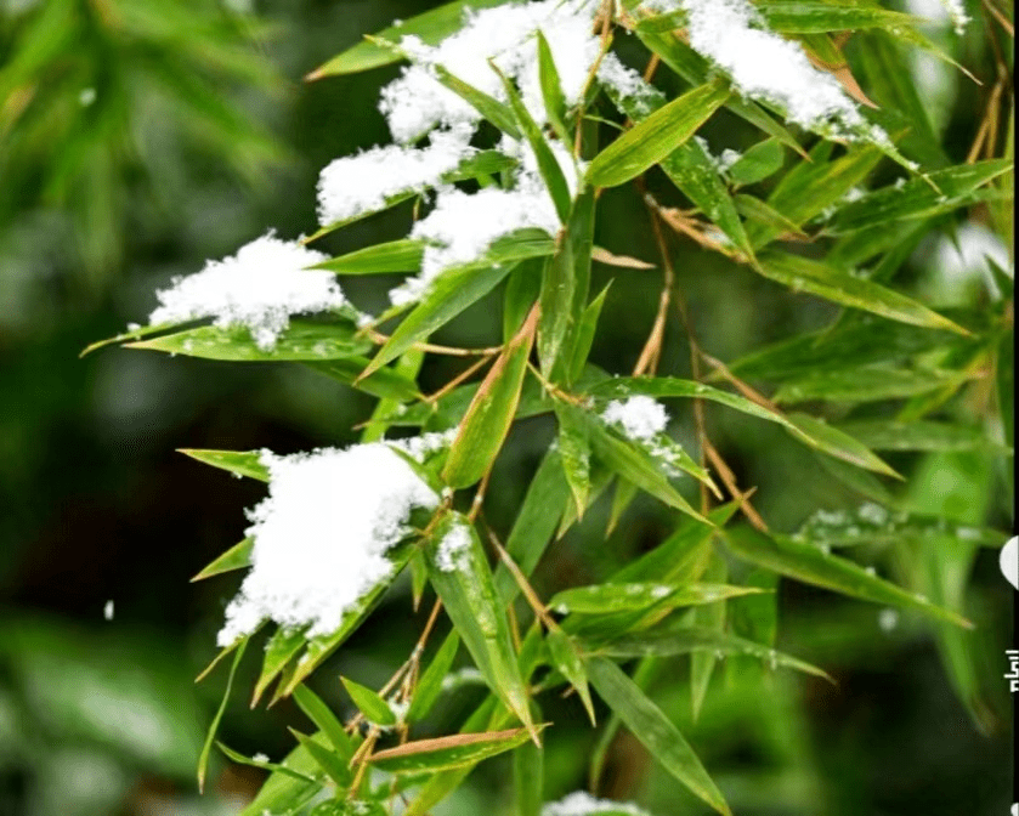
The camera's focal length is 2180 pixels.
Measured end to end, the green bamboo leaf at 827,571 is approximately 8.5 cm.
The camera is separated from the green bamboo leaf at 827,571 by 70.3 cm.
